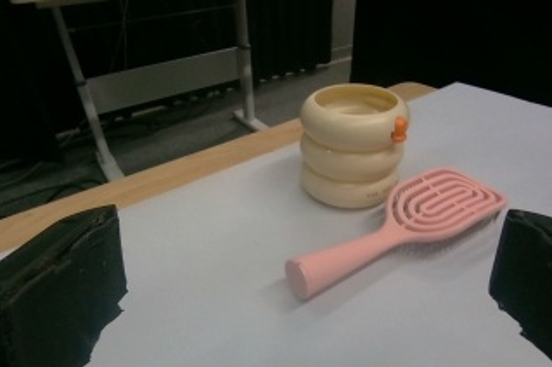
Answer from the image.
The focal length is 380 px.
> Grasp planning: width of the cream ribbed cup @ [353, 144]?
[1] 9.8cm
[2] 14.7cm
1
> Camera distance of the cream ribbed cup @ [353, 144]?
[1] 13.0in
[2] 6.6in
1
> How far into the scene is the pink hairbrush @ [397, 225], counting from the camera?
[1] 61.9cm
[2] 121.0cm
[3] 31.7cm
3
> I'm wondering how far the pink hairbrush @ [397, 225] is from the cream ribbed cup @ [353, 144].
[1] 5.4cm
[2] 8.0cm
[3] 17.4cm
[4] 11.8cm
2
